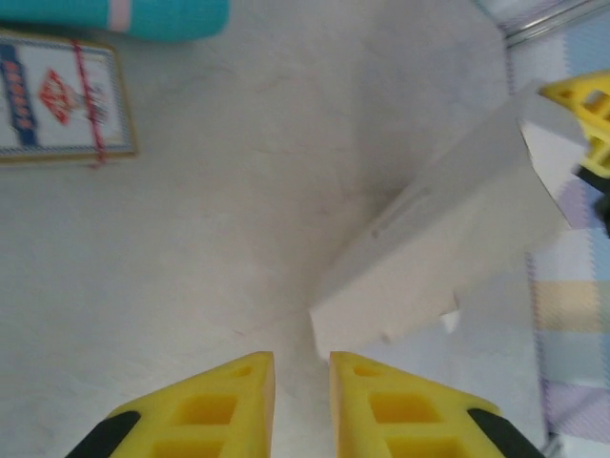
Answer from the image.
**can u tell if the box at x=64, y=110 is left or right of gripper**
left

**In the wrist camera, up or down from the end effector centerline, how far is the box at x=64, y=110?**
4.7 cm up

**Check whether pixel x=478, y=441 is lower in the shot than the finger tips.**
yes

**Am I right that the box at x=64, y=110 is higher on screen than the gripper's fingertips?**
yes

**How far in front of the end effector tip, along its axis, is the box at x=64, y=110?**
approx. 11.1 cm

